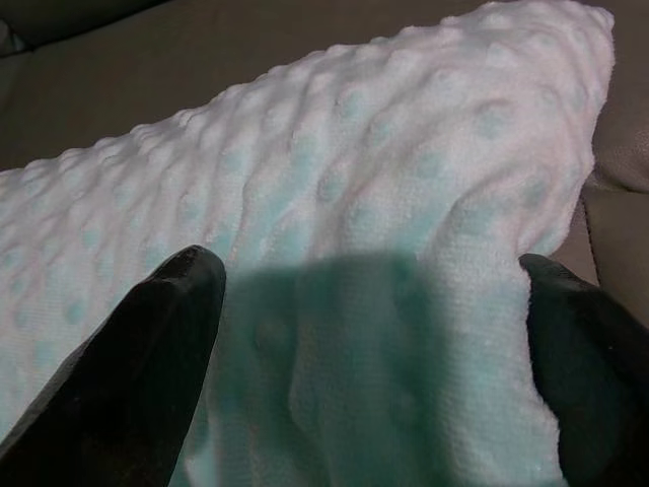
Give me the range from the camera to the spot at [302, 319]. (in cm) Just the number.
9.6
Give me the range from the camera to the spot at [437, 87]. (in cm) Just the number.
10.5
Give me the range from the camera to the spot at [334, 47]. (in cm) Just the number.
14.6
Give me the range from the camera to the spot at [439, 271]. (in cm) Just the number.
8.0
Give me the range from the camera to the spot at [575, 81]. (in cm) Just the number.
11.6
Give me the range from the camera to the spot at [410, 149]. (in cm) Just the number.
9.6
